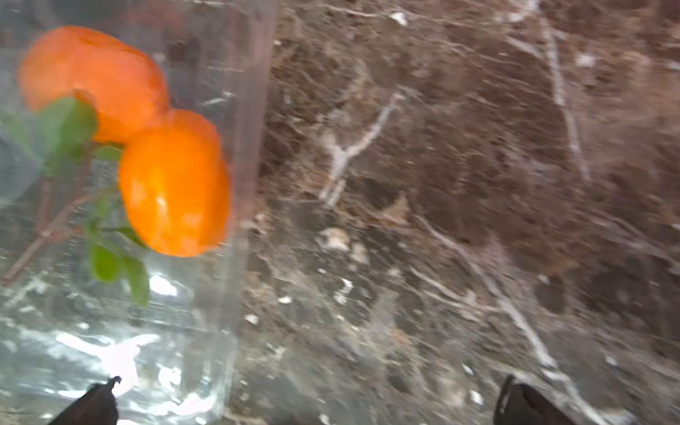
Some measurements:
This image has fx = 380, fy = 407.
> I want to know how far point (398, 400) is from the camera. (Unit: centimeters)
Approximately 20.5 centimeters
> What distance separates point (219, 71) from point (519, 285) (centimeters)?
Approximately 19.6 centimeters
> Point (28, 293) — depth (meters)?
Approximately 0.207 meters
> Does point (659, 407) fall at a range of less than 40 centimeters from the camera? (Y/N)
Y
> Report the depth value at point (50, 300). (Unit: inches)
Approximately 8.1 inches
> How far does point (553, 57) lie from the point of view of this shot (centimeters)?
Approximately 21.4 centimeters
